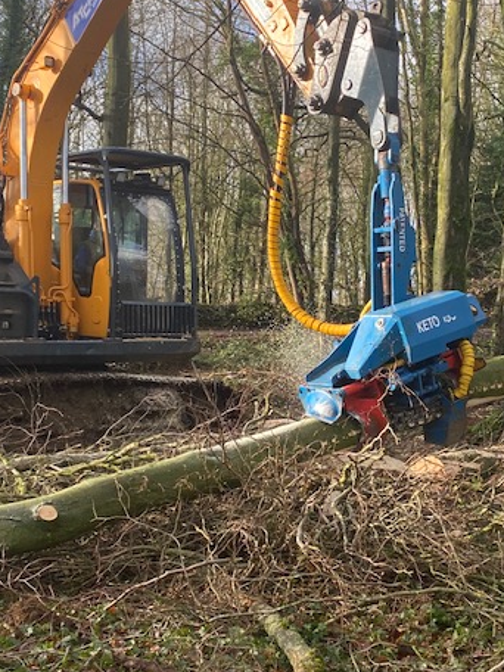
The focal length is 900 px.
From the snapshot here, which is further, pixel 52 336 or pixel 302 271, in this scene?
pixel 302 271

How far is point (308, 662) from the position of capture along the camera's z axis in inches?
139

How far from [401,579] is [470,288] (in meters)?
7.39

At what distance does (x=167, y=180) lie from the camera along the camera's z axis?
9514 millimetres

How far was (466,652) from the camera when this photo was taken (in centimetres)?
387

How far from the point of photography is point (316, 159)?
21.7m

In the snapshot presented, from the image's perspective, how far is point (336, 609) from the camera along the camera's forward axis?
4.08 metres

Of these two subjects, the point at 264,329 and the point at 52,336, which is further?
the point at 264,329

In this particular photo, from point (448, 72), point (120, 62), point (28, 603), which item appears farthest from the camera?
point (120, 62)

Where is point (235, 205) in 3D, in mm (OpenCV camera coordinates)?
(-460, -3544, 24620)

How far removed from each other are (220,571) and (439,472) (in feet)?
4.16

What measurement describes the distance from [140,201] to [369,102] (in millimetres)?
4015

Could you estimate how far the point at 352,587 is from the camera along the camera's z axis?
13.6 feet

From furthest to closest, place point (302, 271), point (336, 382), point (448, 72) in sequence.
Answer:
1. point (302, 271)
2. point (448, 72)
3. point (336, 382)

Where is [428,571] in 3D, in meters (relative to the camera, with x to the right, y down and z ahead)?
(0.86, 1.15, 4.39)

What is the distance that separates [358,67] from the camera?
5.28m

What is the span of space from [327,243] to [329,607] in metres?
11.9

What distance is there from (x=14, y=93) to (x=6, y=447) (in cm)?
322

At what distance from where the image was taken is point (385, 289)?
510 centimetres

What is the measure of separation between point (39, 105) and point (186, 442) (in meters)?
4.13

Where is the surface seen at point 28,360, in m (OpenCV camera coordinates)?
(-1.98, 0.22, 8.02)

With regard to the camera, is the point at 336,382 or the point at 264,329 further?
the point at 264,329

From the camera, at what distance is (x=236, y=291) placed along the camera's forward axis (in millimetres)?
26697
